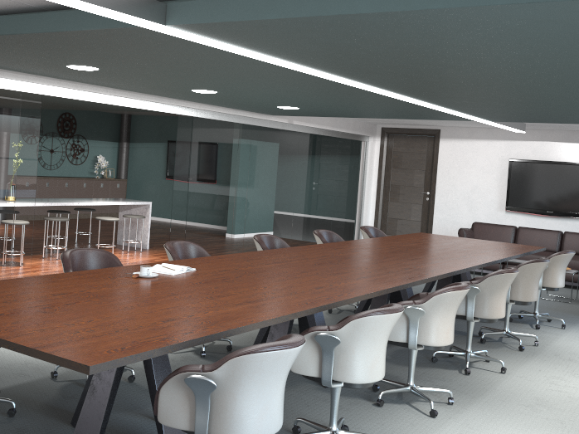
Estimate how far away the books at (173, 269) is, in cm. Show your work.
Edges: (151, 268), (195, 270)
Physical size ≈ 26.5 cm
Apparent size = √((195 − 151)² + (270 − 268)²) = 44 px
Focal length ≈ 740 px
Depth = focal length × physical size / apparent size = 740 × 26.5 / 44 = 445.7 cm
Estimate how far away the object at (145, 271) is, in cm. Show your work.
Edges: (132, 273), (158, 276)
Physical size ≈ 14.3 cm
Apparent size = √((158 − 132)² + (276 − 273)²) = 26 px
Depth = focal length × physical size / apparent size = 740 × 14.3 / 26 = 407.0 cm
